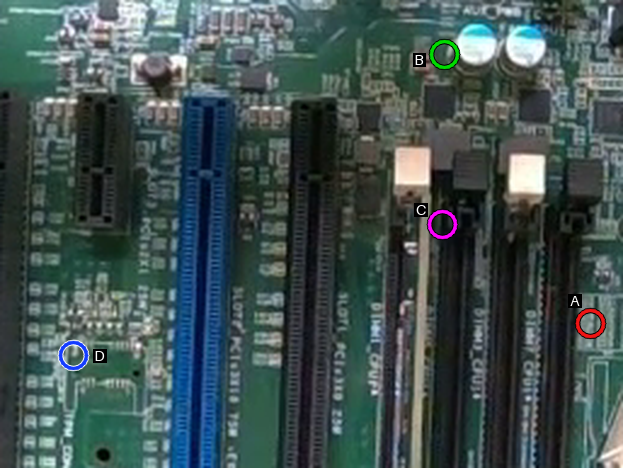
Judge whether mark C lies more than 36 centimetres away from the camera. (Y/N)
N
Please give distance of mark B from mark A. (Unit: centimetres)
My estimate is 6.0 centimetres.
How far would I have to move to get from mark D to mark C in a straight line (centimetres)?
Somewhere around 7.7 centimetres.
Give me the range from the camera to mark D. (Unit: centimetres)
Its depth is about 18.9 centimetres.
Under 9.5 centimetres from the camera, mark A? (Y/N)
N
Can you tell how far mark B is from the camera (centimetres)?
About 19.3 centimetres.
